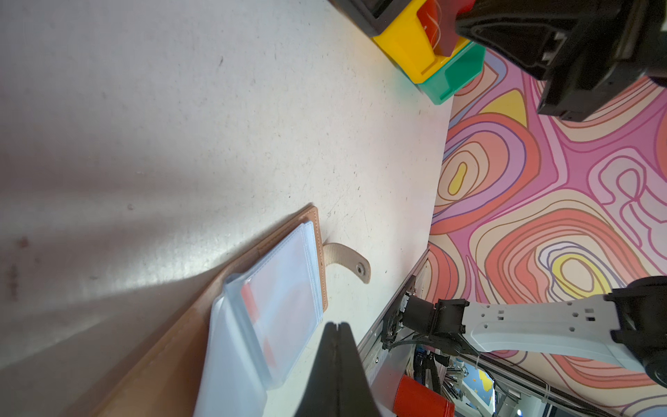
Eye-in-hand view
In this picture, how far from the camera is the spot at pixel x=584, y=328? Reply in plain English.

I'd say 282 mm.

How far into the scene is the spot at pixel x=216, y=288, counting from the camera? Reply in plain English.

Roughly 117 mm from the viewpoint.

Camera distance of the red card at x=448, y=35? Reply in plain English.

That's 213 mm.

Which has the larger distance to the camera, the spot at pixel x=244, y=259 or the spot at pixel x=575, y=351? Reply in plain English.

That would be the spot at pixel x=575, y=351.

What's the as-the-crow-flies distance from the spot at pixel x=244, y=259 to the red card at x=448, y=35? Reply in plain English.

About 246 mm, straight-line.

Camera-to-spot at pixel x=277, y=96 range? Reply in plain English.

Approximately 132 mm.

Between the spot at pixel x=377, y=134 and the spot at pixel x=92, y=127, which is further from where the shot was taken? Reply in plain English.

Probably the spot at pixel x=377, y=134.

